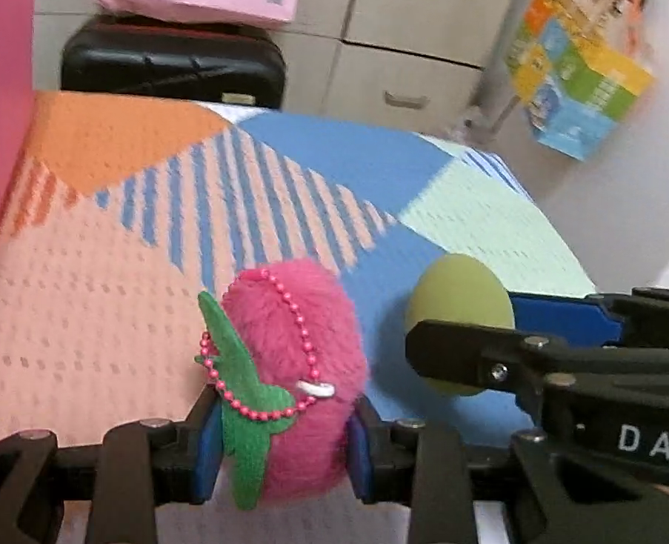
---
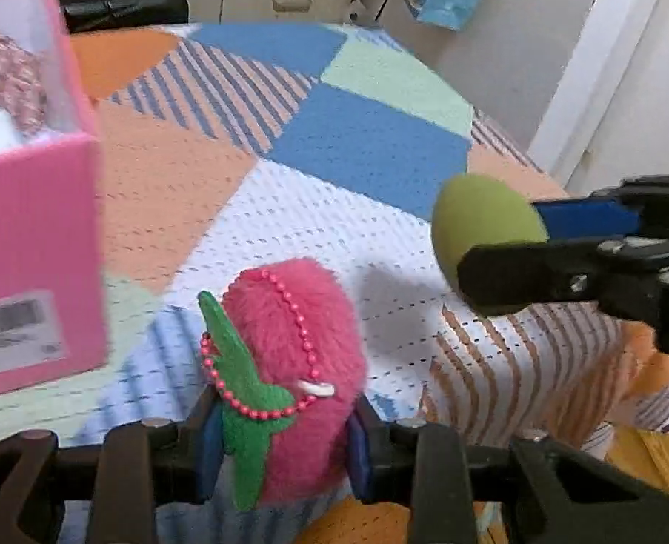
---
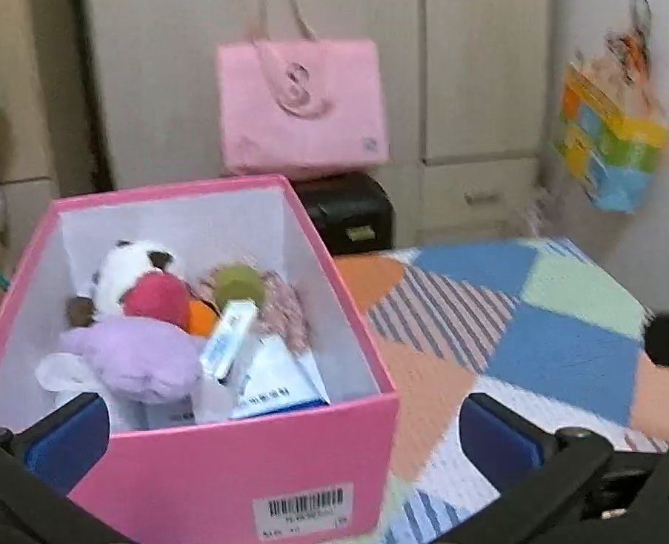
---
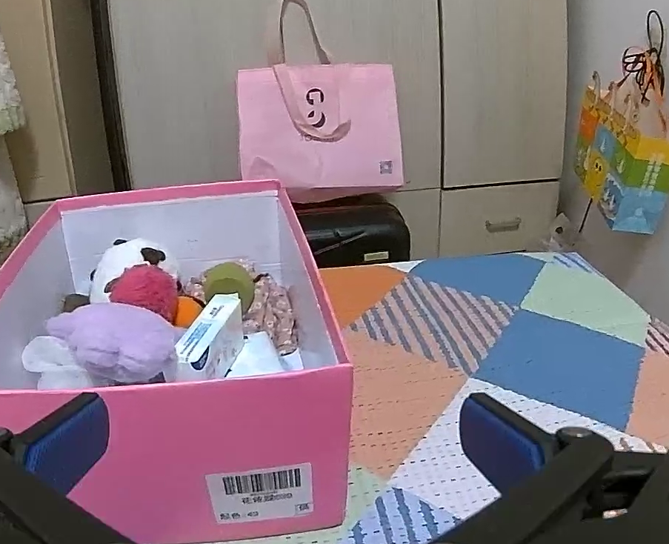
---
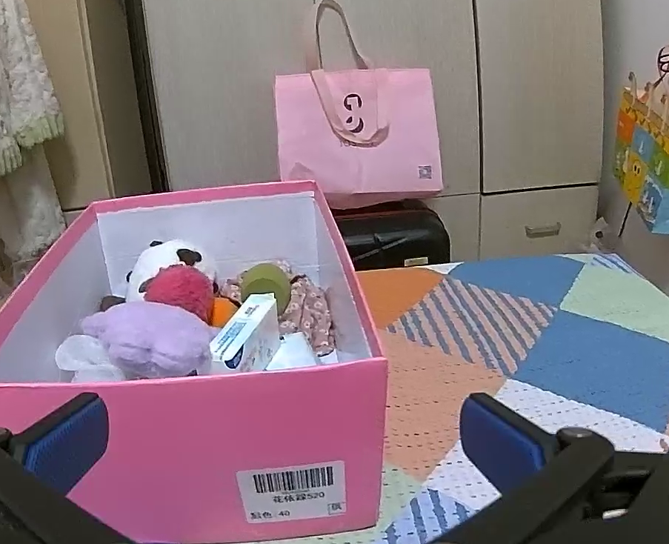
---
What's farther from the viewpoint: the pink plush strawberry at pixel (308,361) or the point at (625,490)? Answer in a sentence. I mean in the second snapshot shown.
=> The pink plush strawberry at pixel (308,361) is further away.
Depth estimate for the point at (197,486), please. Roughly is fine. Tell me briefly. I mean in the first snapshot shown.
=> 10 cm.
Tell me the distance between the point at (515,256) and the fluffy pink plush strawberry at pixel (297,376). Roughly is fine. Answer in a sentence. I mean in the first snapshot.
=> My estimate is 23 cm.
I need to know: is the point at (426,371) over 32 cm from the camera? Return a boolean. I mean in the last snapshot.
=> True
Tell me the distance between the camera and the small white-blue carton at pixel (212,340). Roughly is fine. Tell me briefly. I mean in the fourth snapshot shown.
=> Looks like 35 cm.
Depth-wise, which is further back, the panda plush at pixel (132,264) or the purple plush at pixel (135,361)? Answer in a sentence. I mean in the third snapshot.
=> The panda plush is more distant.
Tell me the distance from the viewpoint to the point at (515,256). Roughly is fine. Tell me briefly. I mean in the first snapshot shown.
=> 32 cm, roughly.
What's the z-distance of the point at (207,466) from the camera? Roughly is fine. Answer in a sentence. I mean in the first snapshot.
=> It's 11 cm away.
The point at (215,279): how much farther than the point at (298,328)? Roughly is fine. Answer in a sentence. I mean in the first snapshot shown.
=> The gap is 10 cm.
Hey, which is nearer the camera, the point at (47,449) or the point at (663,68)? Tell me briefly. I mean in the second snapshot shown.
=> The point at (47,449), I think.
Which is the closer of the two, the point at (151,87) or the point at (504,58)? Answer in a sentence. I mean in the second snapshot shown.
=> That would be the point at (151,87).
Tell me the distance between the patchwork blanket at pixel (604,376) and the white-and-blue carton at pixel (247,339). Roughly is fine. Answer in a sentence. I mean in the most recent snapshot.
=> They're about 27 cm apart.
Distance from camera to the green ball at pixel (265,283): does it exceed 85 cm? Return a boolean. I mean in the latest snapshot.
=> False
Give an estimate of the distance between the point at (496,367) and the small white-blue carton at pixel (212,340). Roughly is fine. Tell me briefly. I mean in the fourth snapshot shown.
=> About 22 cm.
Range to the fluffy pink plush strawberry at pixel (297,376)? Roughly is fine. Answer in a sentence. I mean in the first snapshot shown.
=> It's 13 cm away.
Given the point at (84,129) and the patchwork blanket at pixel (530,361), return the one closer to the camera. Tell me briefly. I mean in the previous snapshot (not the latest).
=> The patchwork blanket at pixel (530,361), I think.
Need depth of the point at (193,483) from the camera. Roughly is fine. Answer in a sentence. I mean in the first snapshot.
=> It's 10 cm away.
